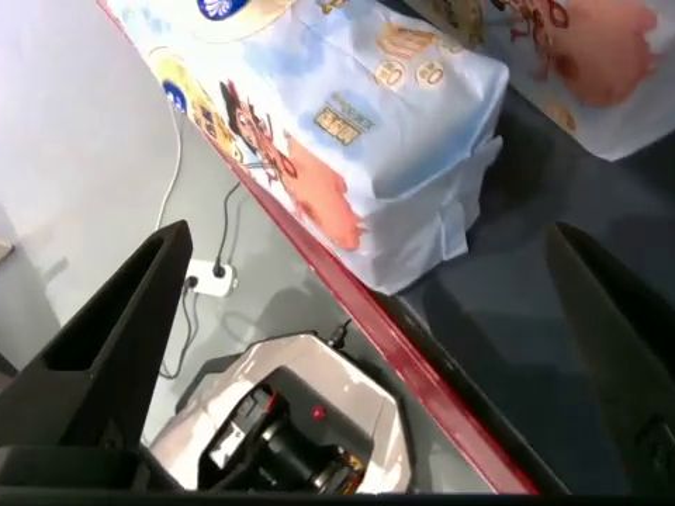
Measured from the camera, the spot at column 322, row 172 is 16.3 cm away.
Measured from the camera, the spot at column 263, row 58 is 17.4 cm away.
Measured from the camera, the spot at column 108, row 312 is 9.0 cm away.
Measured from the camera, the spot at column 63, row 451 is 6.1 cm away.
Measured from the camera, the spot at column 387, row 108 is 15.5 cm away.
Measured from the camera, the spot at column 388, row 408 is 90.4 cm away.
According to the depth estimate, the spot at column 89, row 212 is 152.3 cm from the camera.
